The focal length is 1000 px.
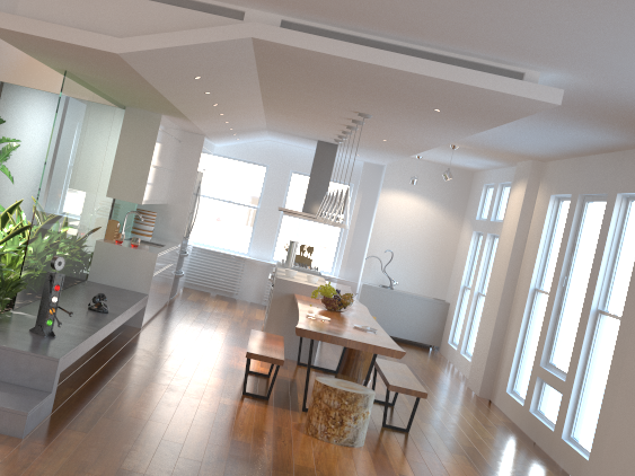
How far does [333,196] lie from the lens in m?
10.7

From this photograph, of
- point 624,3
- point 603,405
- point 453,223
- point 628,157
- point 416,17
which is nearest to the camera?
point 624,3

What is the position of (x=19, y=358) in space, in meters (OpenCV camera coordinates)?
(-1.87, 0.76, 6.21)

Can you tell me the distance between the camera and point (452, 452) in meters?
8.06

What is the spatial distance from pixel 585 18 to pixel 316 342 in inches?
271

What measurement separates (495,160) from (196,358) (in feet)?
15.9

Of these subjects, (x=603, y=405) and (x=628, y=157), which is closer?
(x=603, y=405)

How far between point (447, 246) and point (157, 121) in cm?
613

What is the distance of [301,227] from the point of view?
15.8 m

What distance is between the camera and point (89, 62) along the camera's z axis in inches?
258

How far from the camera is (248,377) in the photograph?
9218 mm

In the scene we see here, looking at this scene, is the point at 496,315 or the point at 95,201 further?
the point at 496,315

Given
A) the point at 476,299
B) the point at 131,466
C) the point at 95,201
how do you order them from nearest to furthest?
1. the point at 131,466
2. the point at 95,201
3. the point at 476,299

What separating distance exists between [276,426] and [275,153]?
859 centimetres

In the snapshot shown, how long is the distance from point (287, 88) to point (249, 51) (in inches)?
66.2

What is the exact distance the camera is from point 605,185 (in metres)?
9.01

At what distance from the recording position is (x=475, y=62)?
5.91m

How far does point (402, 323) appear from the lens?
14.8m

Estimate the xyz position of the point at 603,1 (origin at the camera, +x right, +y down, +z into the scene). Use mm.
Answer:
(1143, -947, 4065)

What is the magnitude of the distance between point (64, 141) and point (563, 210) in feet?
17.3

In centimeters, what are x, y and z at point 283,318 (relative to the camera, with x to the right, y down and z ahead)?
(-37, 87, 1083)

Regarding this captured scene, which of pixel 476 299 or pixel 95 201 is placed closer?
pixel 95 201

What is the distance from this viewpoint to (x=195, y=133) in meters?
13.0
